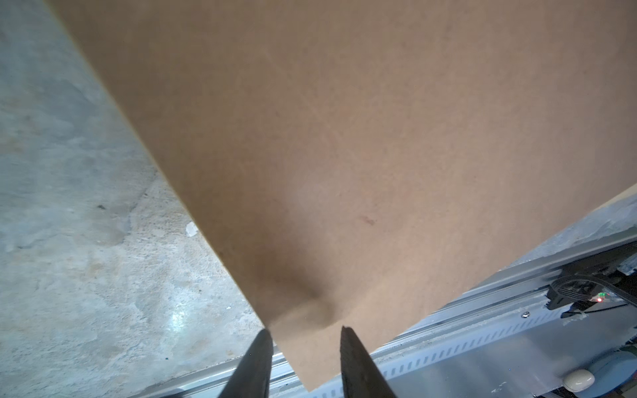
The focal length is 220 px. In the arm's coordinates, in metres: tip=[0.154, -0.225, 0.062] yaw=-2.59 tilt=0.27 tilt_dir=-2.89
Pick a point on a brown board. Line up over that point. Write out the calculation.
Brown board: at (436, 150)
Going straight down, the gripper lands at: (283, 249)
Offset right in the picture ~ 0.062 m
Offset up in the picture ~ 0.064 m
Picture right, in the arm's axes = (cos(yaw), sin(yaw)) = (cos(-2.59), sin(-2.59)) = (-0.852, -0.524)
Picture up, in the arm's axes = (-sin(yaw), cos(yaw)) = (0.524, -0.852)
Move = offset right * picture right + offset up * picture up = 0.062 * (-0.852, -0.524) + 0.064 * (0.524, -0.852) = (-0.019, -0.087) m
Goal = tip + move = (0.154, -0.225) + (-0.019, -0.087) = (0.135, -0.312) m
Distance to move = sqrt((-0.019)**2 + (-0.087)**2) = 0.089 m
Already lined up (within 0.02 m)? 0.089 >= 0.02, so no
